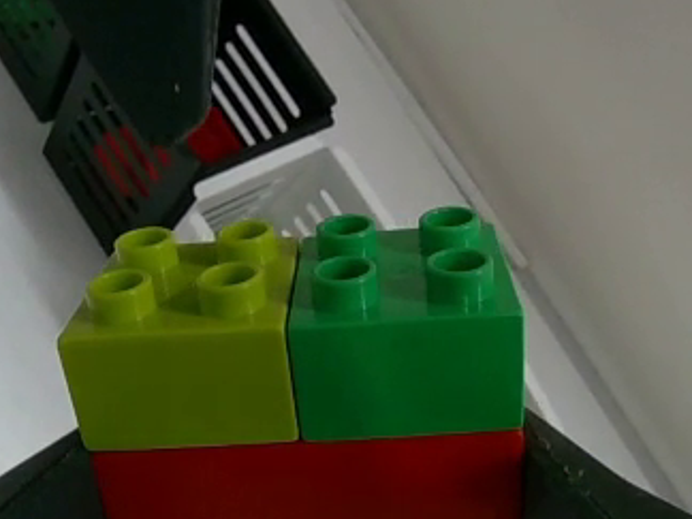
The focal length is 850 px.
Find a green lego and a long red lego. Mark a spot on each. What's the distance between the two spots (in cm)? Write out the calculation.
Green lego: pixel (406, 317), depth ≈ 11.4 cm
Long red lego: pixel (302, 492), depth ≈ 12.6 cm
Difference in the image plane ≈ 3.0 cm
Depth difference = 12.6 − 11.4 = 1.2 cm
Straight-line distance = √(difference in the image plane² + depth difference²) = √(3.0² + 1.2²) = 3.2 cm
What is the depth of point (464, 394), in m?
0.118
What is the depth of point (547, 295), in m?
0.576
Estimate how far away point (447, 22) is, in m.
0.551
